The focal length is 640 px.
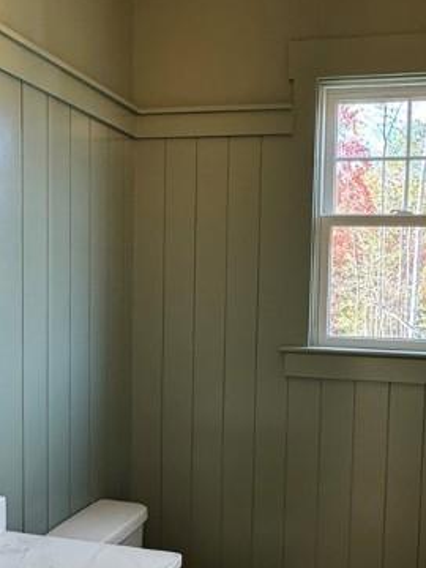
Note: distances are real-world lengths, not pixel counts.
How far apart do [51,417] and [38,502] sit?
260 millimetres

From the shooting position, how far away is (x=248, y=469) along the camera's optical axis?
7.79 ft

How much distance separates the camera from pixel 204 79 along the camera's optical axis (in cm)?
248

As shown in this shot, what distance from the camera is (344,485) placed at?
2.25m

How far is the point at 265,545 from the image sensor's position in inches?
92.3

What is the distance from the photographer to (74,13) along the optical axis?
219 centimetres

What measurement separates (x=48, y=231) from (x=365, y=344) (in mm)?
1160

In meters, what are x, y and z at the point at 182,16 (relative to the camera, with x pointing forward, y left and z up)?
(2.51, 0.10, 0.98)

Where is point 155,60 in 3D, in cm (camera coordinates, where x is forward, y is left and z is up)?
(255, 21, 83)

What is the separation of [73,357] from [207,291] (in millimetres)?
569

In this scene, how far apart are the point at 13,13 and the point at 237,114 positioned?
2.71 feet

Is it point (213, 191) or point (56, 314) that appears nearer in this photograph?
point (56, 314)

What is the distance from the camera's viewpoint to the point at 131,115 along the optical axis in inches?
99.5

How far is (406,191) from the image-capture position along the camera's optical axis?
230 centimetres

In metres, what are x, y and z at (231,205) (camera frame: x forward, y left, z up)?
(2.42, -0.07, 0.28)

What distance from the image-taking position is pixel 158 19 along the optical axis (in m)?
2.54

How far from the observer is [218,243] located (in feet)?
7.98

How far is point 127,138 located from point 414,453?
1573 mm

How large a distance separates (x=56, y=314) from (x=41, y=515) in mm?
620
